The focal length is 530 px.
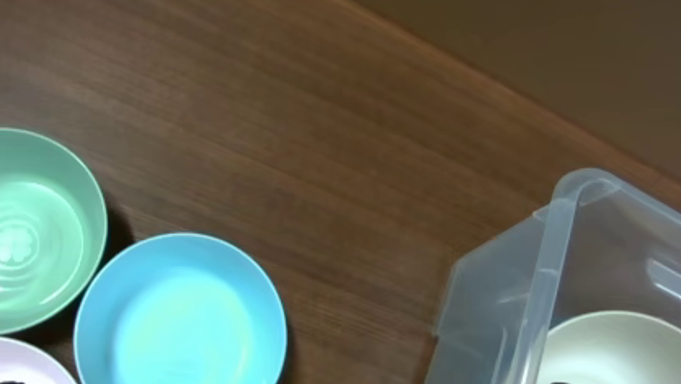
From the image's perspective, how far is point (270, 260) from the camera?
37.4cm

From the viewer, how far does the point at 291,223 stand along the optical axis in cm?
38.9

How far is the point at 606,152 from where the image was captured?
1.690 ft

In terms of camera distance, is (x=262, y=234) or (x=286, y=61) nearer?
(x=262, y=234)

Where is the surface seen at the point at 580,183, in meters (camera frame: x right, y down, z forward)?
(0.133, -0.004, 0.310)

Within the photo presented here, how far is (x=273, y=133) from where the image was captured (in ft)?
1.342

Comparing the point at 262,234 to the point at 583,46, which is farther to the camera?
the point at 583,46

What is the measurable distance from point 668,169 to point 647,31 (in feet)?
0.553

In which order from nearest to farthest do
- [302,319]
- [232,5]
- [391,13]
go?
[302,319] < [232,5] < [391,13]

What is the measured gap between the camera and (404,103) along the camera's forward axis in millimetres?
458

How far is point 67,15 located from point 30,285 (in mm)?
205

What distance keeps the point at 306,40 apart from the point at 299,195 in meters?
0.138

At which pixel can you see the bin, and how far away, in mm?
(533, 303), 279 mm

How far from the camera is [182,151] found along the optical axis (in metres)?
0.380

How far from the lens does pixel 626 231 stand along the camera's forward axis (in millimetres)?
339

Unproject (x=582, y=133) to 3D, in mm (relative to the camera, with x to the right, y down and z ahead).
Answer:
(220, -53, 513)

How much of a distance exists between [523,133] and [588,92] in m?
0.060

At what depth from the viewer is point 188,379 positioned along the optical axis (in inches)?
12.84
